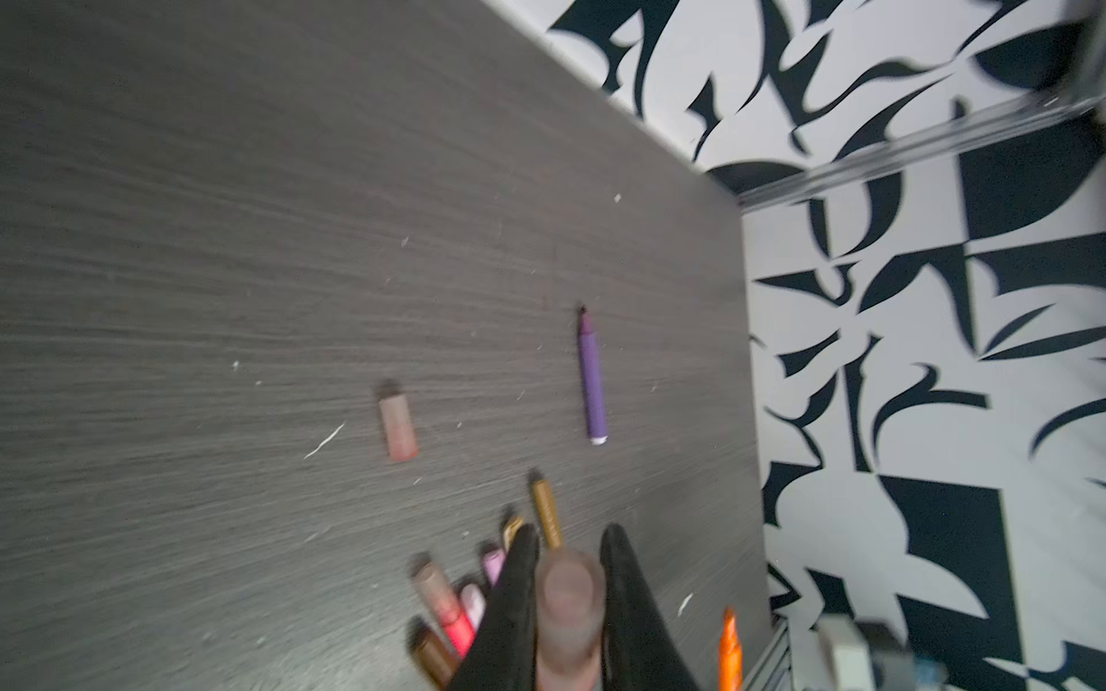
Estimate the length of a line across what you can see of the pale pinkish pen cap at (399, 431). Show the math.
Real size: about 3.8 cm
Edges: (392, 395), (405, 460)
Size in pixels = sqrt((405 - 392)^2 + (460 - 395)^2) = 66 px
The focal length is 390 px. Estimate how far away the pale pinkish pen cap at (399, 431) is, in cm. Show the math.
Depth = focal length * real size / size in pixels = 390 * 3.8 / 66 = 22.5 cm
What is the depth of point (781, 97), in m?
0.521
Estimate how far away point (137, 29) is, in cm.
18.1
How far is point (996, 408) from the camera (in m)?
0.538
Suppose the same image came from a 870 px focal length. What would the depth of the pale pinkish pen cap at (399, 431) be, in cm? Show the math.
Depth = focal length * real size / size in pixels = 870 * 3.8 / 66 = 50.1 cm
